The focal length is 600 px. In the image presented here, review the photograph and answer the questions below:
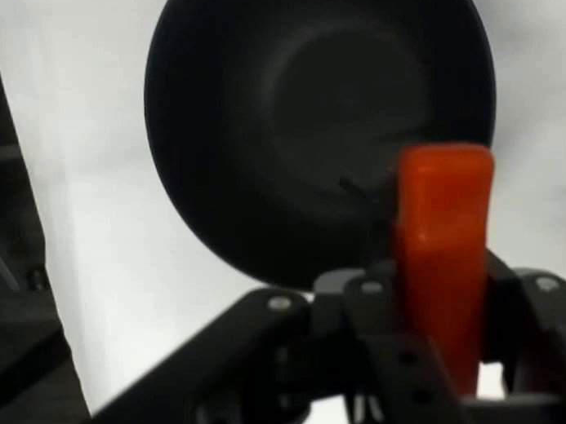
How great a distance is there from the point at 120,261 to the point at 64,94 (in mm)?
140

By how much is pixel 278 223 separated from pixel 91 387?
0.779 feet

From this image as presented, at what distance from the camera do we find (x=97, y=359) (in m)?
0.50

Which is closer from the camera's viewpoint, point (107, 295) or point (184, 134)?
point (184, 134)

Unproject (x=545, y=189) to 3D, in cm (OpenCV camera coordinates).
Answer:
(15.5, -1.3, 34.2)

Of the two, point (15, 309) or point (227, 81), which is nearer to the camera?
point (227, 81)

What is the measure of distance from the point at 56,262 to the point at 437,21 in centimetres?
36.2

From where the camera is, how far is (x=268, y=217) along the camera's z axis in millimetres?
398

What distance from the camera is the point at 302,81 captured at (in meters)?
0.39

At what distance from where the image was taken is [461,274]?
13.3 centimetres

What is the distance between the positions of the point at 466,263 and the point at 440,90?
0.755 ft

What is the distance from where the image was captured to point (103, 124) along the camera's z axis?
0.48 metres

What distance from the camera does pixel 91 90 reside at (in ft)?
1.59

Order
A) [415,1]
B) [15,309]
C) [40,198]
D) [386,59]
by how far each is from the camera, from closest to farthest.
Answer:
1. [415,1]
2. [386,59]
3. [40,198]
4. [15,309]

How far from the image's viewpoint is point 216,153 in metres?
0.40

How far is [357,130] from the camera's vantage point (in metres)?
0.38

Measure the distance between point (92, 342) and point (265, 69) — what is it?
271 mm

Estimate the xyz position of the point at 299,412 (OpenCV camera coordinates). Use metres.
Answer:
(0.003, 0.042, 0.121)

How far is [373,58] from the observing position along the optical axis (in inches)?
14.59

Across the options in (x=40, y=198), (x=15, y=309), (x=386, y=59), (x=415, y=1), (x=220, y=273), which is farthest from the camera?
(x=15, y=309)

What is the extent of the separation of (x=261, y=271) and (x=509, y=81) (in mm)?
188

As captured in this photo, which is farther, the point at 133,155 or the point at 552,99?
the point at 133,155

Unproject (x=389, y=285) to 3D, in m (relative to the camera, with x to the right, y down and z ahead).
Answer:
(0.024, 0.016, 0.131)
